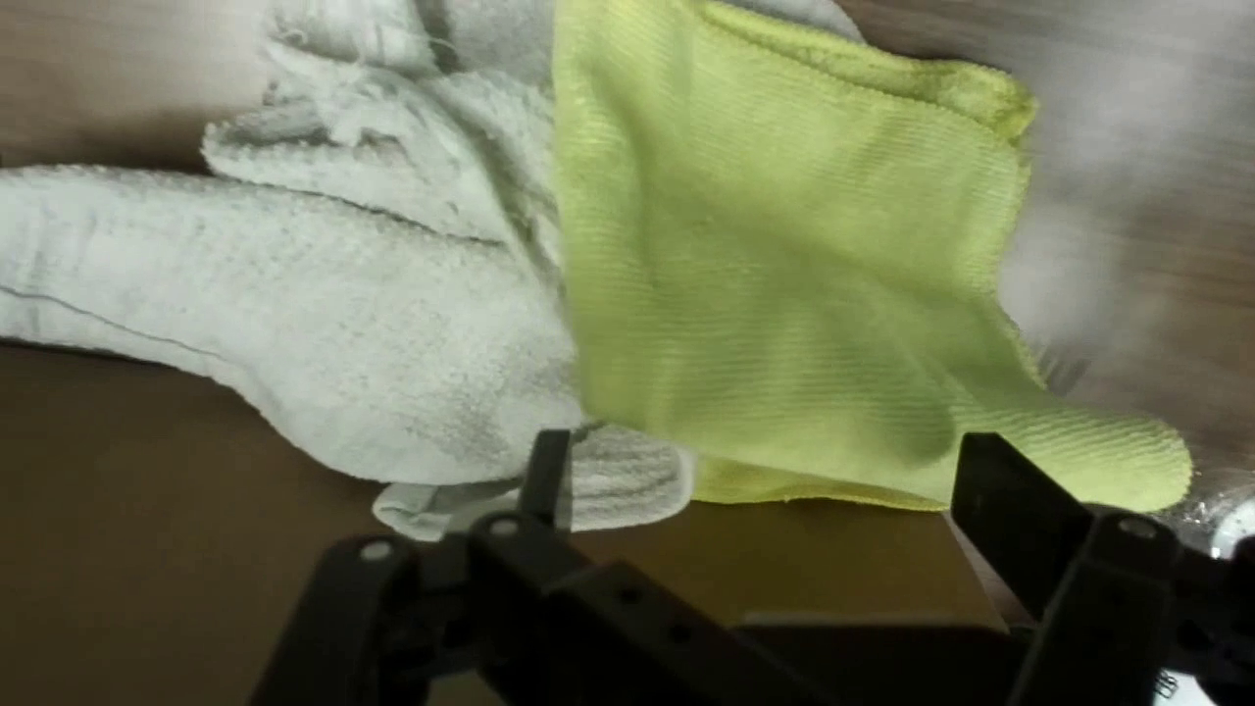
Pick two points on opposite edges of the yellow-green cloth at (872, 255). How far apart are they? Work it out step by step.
Real size ≈ 15.2 cm
Edge pixels: (871, 501), (873, 49)
Size in pixels = √((873 − 871)² + (501 − 49)²) = 452 px
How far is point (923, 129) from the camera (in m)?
0.201
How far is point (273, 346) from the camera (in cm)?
21.4
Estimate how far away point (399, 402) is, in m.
0.222
